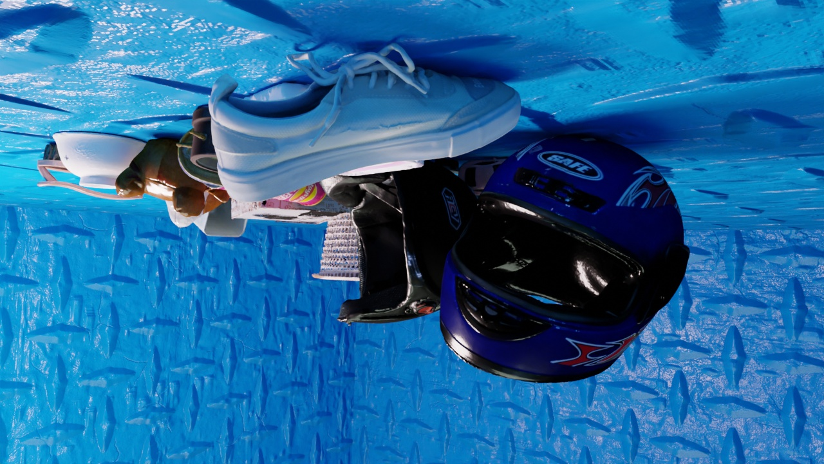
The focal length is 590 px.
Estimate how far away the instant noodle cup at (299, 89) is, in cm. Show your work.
Opposite edges: (245, 98), (423, 164)
Real size across the view: about 18.4 cm
Size in the image = sqrt((423 - 245)^2 + (164 - 98)^2) = 190 px
Depth = focal length * real size / size in the image = 590 * 18.4 / 190 = 57.1 cm
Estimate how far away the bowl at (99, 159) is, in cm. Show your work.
Opposite edges: (52, 135), (146, 143)
Real size across the view: about 12.9 cm
Size in the image = sqrt((146 - 52)^2 + (143 - 135)^2) = 94 px
Depth = focal length * real size / size in the image = 590 * 12.9 / 94 = 81.0 cm
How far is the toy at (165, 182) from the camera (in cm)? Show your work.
Opposite edges: (147, 141), (212, 210)
Real size across the view: about 13.7 cm
Size in the image = sqrt((212 - 147)^2 + (210 - 141)^2) = 95 px
Depth = focal length * real size / size in the image = 590 * 13.7 / 95 = 85.1 cm
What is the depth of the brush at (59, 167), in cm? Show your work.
Opposite edges: (48, 144), (140, 198)
Real size across the view: about 16.0 cm
Size in the image = sqrt((140 - 48)^2 + (198 - 144)^2) = 107 px
Depth = focal length * real size / size in the image = 590 * 16.0 / 107 = 88.2 cm
